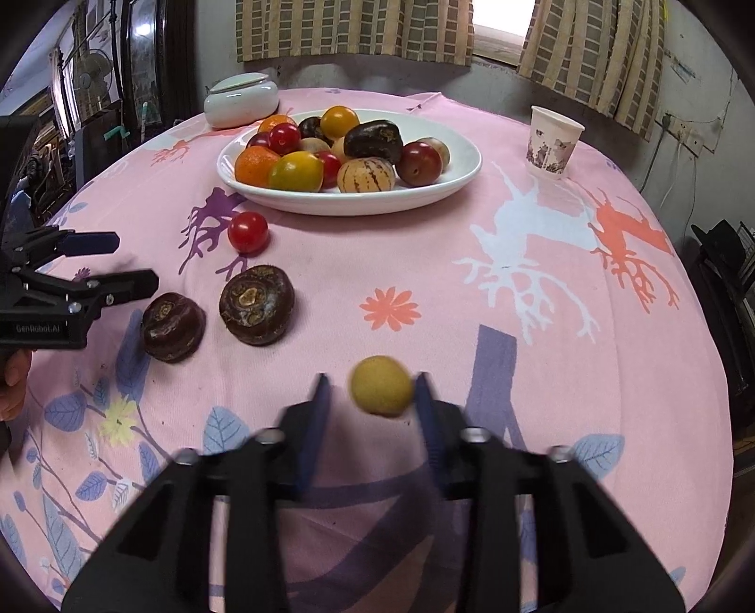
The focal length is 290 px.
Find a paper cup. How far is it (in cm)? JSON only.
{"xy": [554, 135], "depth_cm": 24.4}
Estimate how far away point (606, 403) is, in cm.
11.8
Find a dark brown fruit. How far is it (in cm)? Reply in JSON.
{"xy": [258, 299], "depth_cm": 13.7}
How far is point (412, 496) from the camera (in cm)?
10.1
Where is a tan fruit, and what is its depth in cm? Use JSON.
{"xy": [360, 175], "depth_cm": 18.2}
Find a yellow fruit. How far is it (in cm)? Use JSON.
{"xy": [381, 386], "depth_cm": 11.3}
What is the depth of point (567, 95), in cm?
51.0
